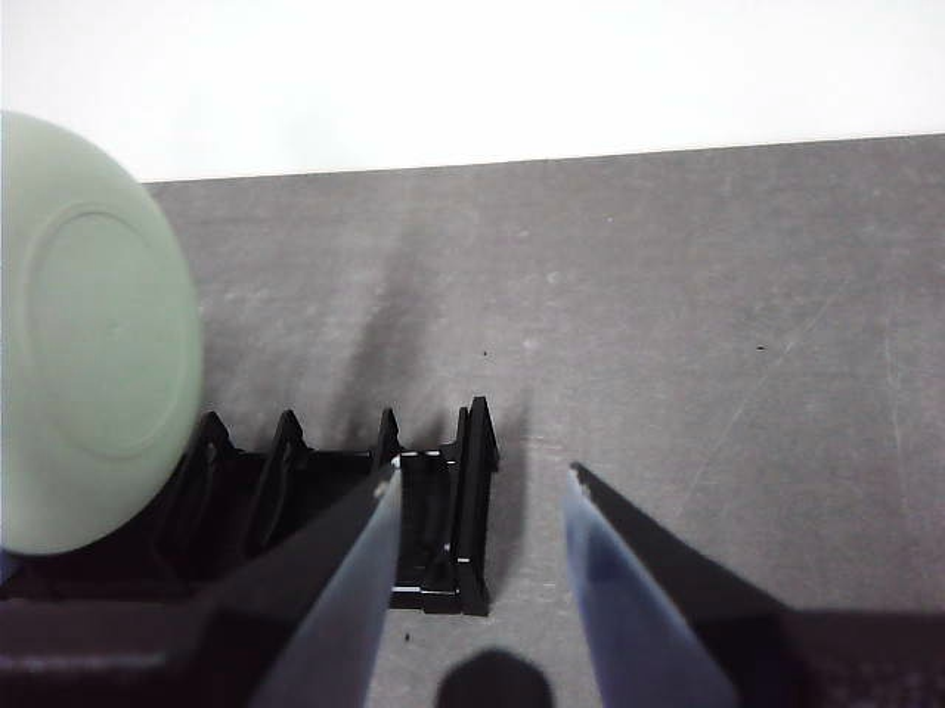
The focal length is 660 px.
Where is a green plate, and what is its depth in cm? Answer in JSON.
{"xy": [89, 332], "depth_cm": 30.4}
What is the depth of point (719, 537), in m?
0.441
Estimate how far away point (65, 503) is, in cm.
29.9
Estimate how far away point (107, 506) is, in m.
0.329
